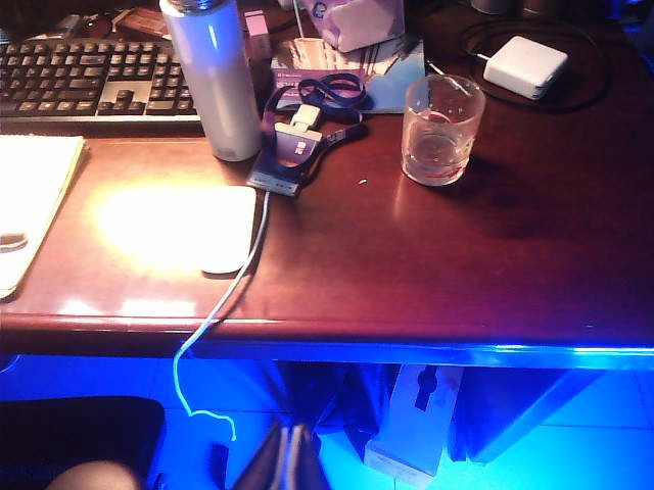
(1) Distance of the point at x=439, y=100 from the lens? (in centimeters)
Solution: 48 centimeters
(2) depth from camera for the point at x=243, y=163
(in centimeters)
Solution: 54 centimeters
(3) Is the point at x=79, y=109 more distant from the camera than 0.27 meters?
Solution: Yes
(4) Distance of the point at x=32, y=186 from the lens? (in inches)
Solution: 20 inches
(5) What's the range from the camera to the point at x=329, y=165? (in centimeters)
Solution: 53 centimeters
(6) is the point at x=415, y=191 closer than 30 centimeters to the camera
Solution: No
